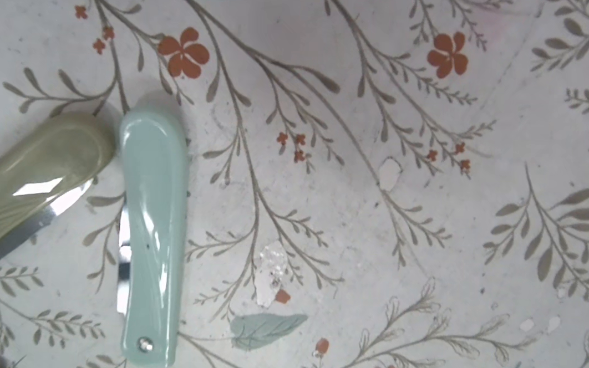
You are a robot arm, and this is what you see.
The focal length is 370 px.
Pixel (149,343) lies at roughly 14.5 centimetres from the camera.
Looking through the camera, pixel (282,327) is about 15.6 centimetres away.
The distance between the lens and pixel (495,256) is 16.0 centimetres.
From the lens, pixel (259,264) is about 14.6 centimetres away.
